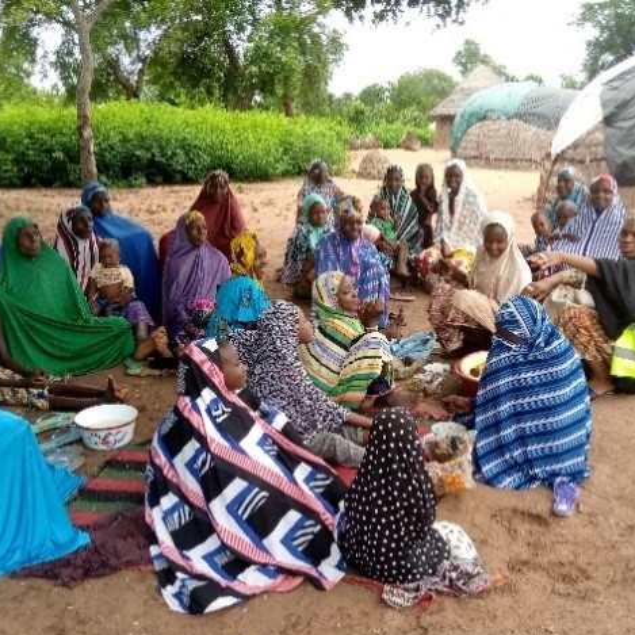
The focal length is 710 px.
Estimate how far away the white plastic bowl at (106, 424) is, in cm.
412.1
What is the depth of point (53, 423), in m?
4.410
